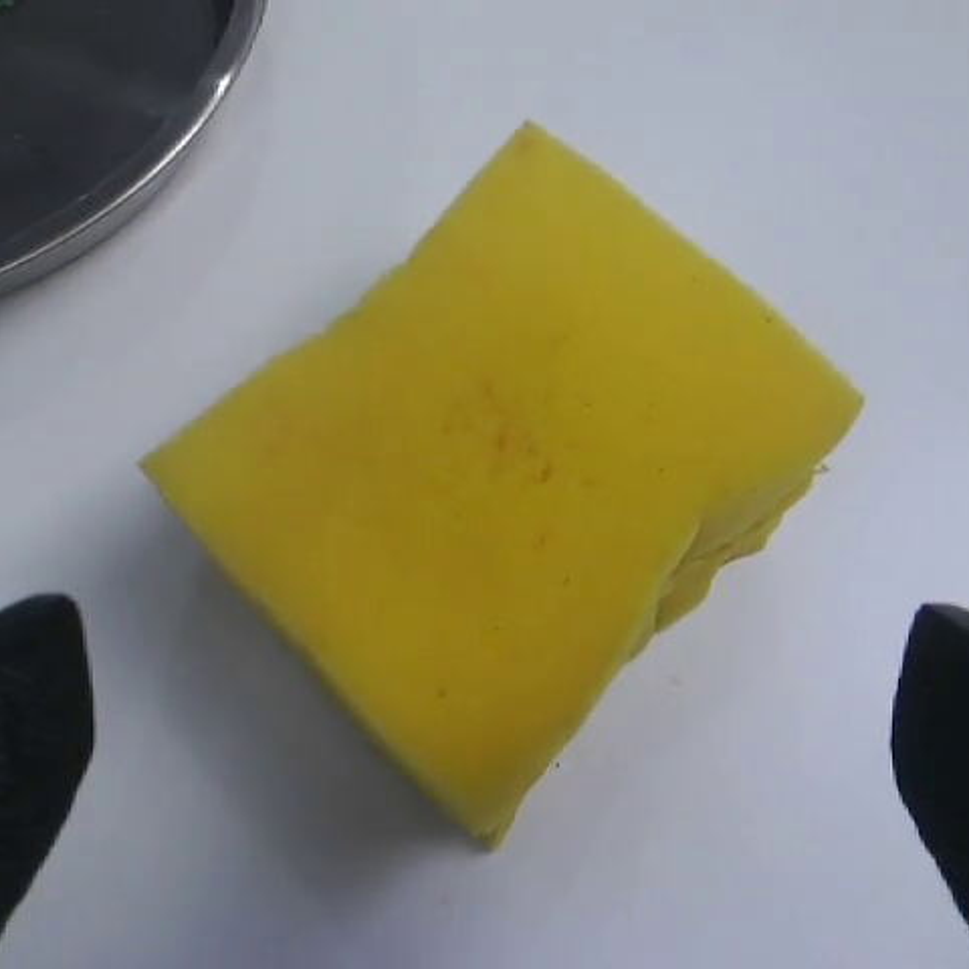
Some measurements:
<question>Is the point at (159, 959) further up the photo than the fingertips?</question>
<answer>no</answer>
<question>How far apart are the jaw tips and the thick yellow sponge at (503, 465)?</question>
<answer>roughly 0.080 metres</answer>
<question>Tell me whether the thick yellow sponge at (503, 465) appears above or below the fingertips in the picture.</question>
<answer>above</answer>
